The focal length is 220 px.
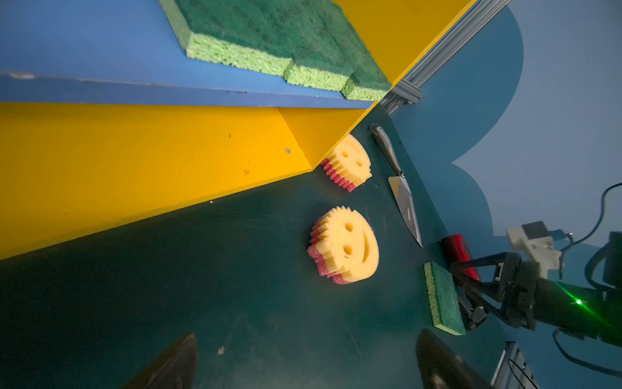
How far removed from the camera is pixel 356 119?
0.28 metres

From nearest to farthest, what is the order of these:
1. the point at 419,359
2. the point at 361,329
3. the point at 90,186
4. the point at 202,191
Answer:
1. the point at 419,359
2. the point at 90,186
3. the point at 202,191
4. the point at 361,329

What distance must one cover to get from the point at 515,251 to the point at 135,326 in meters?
0.51

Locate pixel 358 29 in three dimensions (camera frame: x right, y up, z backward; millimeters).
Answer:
(60, 198, -250)

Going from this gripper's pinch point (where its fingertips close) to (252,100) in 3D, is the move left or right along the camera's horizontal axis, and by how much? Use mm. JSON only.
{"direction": "left", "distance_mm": 34}

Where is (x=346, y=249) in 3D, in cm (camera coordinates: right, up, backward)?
(5.4, -4.4, -29.2)

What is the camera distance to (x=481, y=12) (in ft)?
1.71

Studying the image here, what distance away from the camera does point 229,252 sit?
23.6 cm

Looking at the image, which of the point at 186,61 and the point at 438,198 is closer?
the point at 186,61

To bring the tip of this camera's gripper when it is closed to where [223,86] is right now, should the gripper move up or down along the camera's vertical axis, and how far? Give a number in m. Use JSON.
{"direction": "up", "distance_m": 0.118}

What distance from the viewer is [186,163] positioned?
0.23 metres

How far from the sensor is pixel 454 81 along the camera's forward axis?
1.932 feet

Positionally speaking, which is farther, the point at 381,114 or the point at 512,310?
the point at 381,114

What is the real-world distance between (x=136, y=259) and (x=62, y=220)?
0.05 m

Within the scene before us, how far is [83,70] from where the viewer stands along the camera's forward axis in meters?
0.08

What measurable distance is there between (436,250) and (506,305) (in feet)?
0.69

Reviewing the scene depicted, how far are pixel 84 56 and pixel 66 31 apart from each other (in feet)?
0.04

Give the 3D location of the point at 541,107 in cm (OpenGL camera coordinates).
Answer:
(52.2, 22.4, -48.4)

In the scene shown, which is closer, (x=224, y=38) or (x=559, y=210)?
(x=224, y=38)

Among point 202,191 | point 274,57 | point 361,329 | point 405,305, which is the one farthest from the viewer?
point 405,305

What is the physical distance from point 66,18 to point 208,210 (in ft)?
0.55

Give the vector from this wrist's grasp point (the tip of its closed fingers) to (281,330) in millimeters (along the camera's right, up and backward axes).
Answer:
(-26, -65, -141)

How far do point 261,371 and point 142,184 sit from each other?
19.9cm

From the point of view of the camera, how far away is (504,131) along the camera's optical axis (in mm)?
532

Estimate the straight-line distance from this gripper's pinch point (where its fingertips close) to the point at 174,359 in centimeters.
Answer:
4.9

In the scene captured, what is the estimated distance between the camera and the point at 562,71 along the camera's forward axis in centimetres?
45.8

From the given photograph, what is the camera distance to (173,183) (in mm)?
219
